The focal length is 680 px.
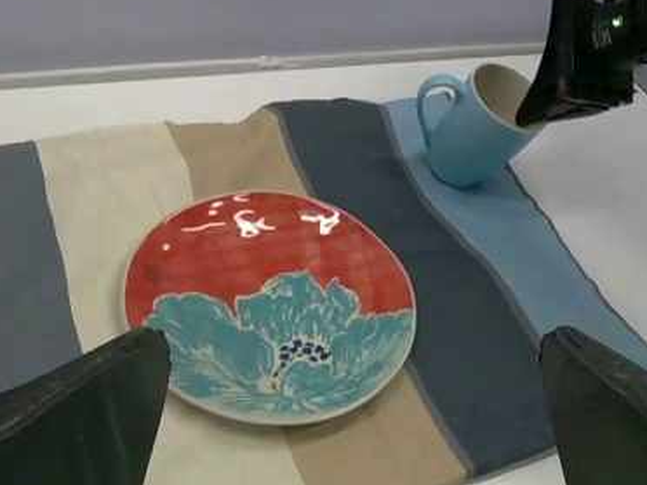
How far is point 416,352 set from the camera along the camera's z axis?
52.0 centimetres

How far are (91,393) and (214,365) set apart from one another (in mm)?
372

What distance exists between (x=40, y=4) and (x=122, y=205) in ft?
0.745

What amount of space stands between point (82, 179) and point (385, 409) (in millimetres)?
306

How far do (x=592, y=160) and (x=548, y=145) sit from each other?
0.054m

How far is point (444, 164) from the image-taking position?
66.1 cm

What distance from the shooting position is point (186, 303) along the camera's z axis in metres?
0.511

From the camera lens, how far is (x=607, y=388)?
104mm

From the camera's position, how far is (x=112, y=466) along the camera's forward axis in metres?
0.121

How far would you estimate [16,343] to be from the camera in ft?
1.541

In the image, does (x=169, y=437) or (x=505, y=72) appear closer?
(x=169, y=437)

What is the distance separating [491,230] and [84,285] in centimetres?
35.8

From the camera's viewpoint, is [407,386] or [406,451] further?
[407,386]

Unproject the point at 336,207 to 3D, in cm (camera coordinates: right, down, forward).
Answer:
(1.2, -3.0, 58.8)

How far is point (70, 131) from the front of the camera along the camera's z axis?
631 millimetres

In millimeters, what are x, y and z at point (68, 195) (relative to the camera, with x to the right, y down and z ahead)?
(-201, -37, 559)

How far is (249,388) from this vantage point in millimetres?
469

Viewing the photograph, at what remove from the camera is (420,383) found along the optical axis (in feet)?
1.653

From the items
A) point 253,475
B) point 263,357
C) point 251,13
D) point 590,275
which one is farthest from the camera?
point 251,13

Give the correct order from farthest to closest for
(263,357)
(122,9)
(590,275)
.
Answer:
(122,9)
(590,275)
(263,357)

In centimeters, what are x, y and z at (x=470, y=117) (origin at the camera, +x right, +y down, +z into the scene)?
(13.4, -11.4, 61.4)

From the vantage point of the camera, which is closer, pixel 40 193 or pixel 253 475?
pixel 253 475

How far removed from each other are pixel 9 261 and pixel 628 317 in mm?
515
